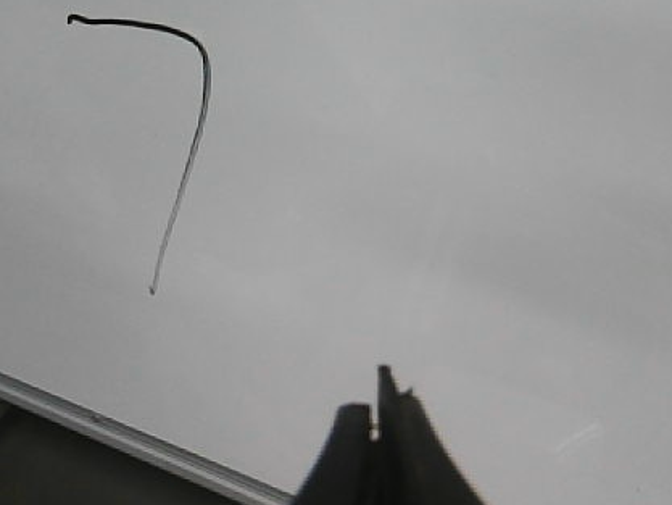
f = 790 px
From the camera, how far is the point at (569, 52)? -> Looks like 31.9 centimeters.
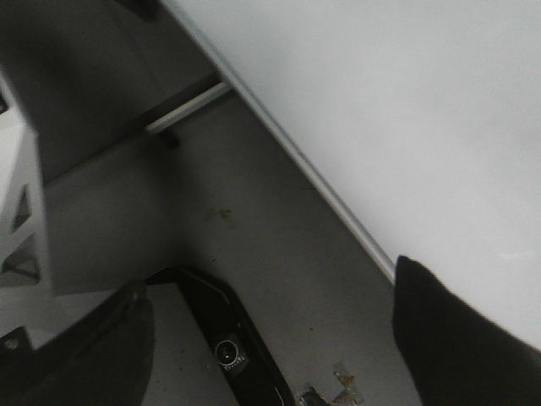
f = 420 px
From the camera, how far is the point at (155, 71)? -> Looks like 108.5 centimeters.
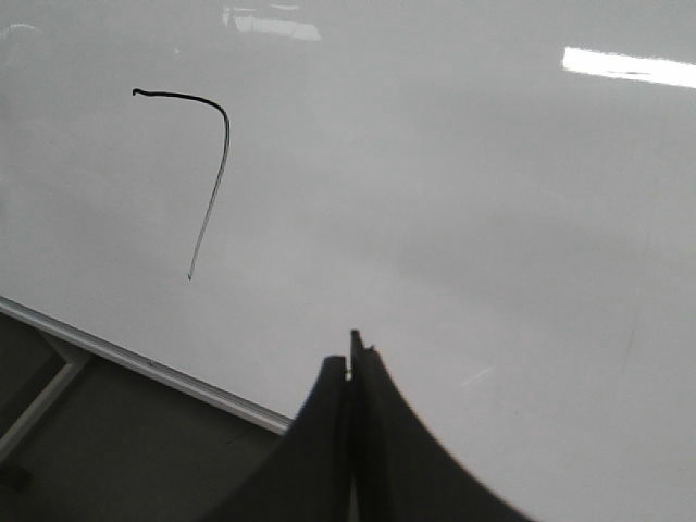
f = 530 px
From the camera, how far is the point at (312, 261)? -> Looks like 39.9 centimeters.
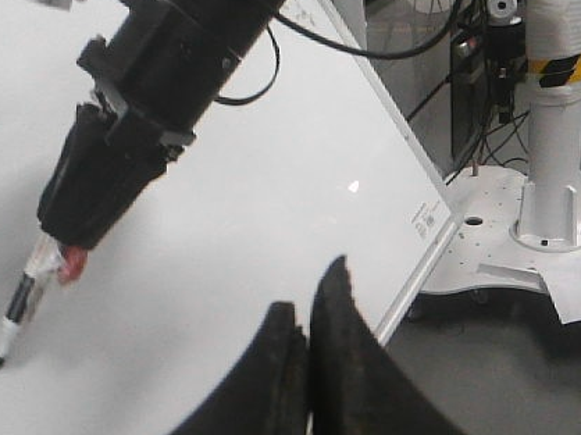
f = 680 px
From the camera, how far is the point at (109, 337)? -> Looks like 46.0 centimeters.
